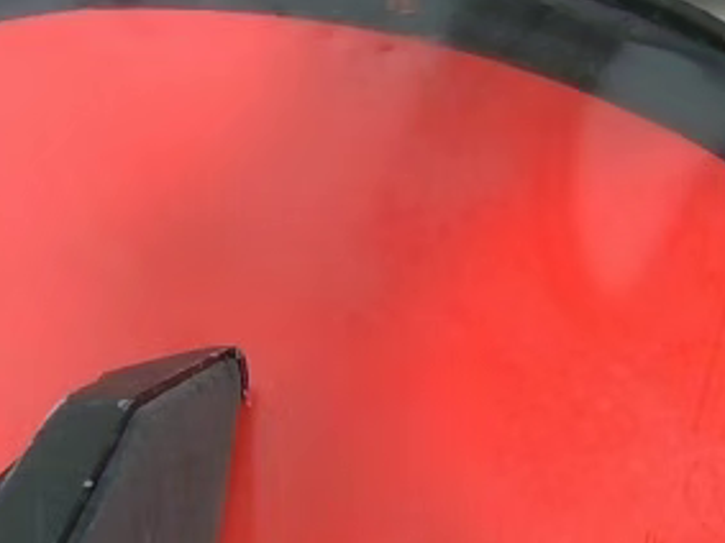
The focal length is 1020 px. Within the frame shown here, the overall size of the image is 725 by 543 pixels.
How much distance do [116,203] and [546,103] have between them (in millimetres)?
55

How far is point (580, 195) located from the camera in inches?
4.76

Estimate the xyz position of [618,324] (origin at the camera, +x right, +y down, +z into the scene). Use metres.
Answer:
(0.029, 0.006, 0.111)

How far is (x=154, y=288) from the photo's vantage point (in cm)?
11.9

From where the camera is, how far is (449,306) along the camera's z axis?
11.4cm

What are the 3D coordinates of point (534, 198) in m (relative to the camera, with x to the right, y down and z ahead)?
(0.021, -0.009, 0.122)

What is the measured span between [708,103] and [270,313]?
61 millimetres

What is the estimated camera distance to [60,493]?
0.071 meters

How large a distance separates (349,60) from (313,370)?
47 mm

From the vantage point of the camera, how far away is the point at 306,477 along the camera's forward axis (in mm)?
104

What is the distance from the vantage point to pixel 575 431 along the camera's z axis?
0.341 ft

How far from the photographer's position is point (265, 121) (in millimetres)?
132

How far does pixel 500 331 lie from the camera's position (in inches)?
4.39

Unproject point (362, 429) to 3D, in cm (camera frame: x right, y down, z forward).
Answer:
(0.0, 1.7, 10.7)

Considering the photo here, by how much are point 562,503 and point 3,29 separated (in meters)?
0.101

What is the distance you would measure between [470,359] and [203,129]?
4.8 centimetres

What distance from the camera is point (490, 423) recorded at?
0.346 ft

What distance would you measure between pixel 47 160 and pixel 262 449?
51mm
